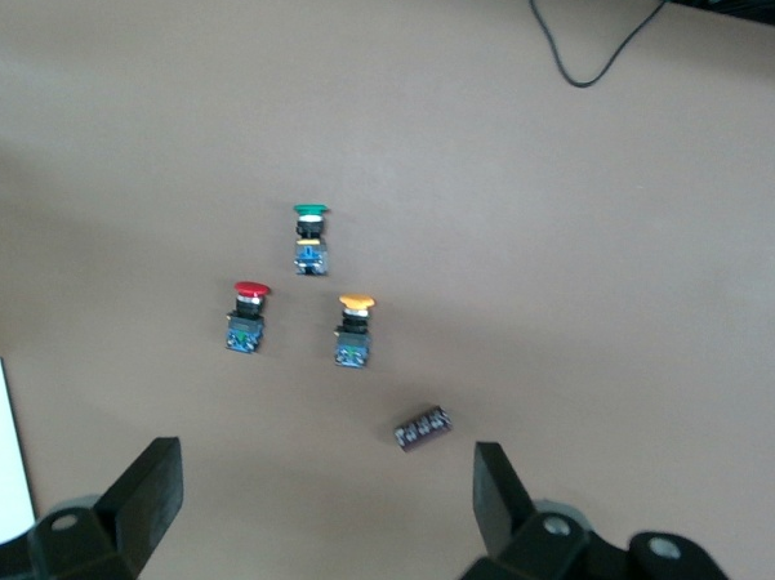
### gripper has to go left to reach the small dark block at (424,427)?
no

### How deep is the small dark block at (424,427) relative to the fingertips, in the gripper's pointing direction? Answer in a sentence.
To be level with the small dark block at (424,427), the gripper must still advance 0.389 meters.

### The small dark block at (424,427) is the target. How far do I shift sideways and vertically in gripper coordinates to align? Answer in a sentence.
It's 0.082 meters right and 0.163 meters down in the gripper's frame.

